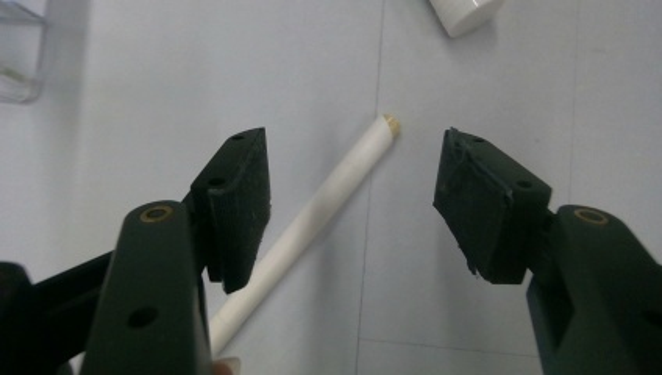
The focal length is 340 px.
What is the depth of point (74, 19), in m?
0.176
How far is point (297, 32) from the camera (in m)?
0.168
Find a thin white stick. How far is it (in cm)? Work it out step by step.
Position in the image: (328, 188)
Edge pixels: (289, 224), (310, 241)
Apparent size = √((310 − 289)² + (241 − 224)²) = 27 px
Physical size ≈ 1.2 cm
Depth = focal length × physical size / apparent size = 340 × 1.2 / 27 = 15.1 cm
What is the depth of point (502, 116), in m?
0.160
